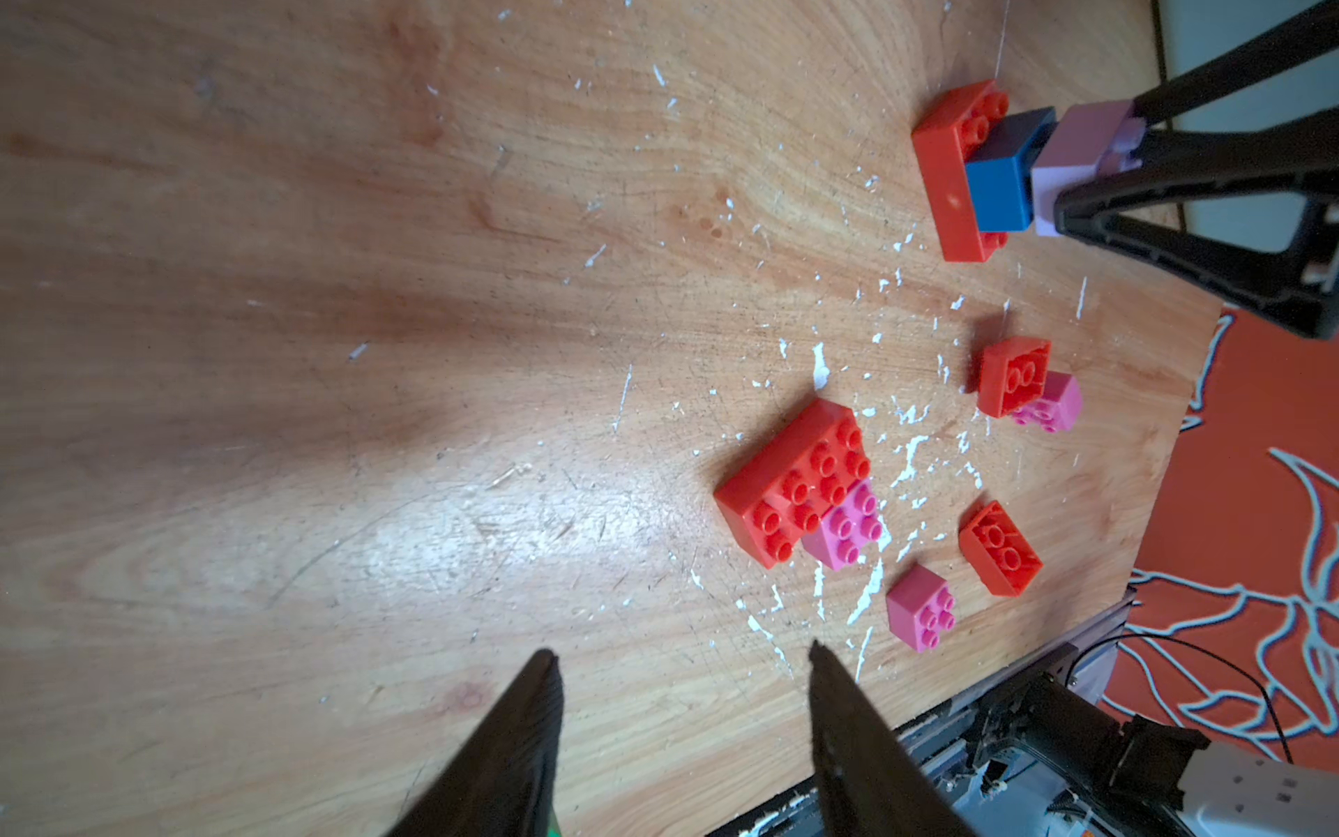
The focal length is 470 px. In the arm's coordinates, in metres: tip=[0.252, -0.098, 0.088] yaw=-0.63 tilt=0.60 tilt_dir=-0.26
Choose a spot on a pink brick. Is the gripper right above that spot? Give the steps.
Pink brick: pixel (918, 597)
Going straight down, the gripper lands at: (559, 517)
Error right in the picture ~ 0.199 m
Error up in the picture ~ -0.098 m
Picture right, in the arm's axes = (cos(yaw), sin(yaw)) = (cos(-0.63), sin(-0.63)) = (0.808, -0.589)
Picture up, in the arm's axes = (-sin(yaw), cos(yaw)) = (0.589, 0.808)
Move = error right * picture right + error up * picture up = 0.199 * (0.808, -0.589) + (-0.098) * (0.589, 0.808) = (0.103, -0.196) m
Goal = tip + move = (0.252, -0.098) + (0.103, -0.196) = (0.355, -0.294) m
Length of the move = sqrt(0.103**2 + (-0.196)**2) = 0.221 m
Lined up (within 0.02 m)? 0.221 >= 0.02, so no
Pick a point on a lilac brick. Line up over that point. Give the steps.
Lilac brick: pixel (848, 527)
Going straight down, the gripper lands at: (559, 517)
Error right in the picture ~ 0.117 m
Error up in the picture ~ -0.028 m
Picture right, in the arm's axes = (cos(yaw), sin(yaw)) = (cos(-0.63), sin(-0.63)) = (0.808, -0.589)
Picture up, in the arm's axes = (-sin(yaw), cos(yaw)) = (0.589, 0.808)
Move = error right * picture right + error up * picture up = 0.117 * (0.808, -0.589) + (-0.028) * (0.589, 0.808) = (0.078, -0.092) m
Goal = tip + move = (0.252, -0.098) + (0.078, -0.092) = (0.330, -0.190) m
Length of the move = sqrt(0.078**2 + (-0.092)**2) = 0.121 m
Already lined up (within 0.02 m)? 0.121 >= 0.02, so no
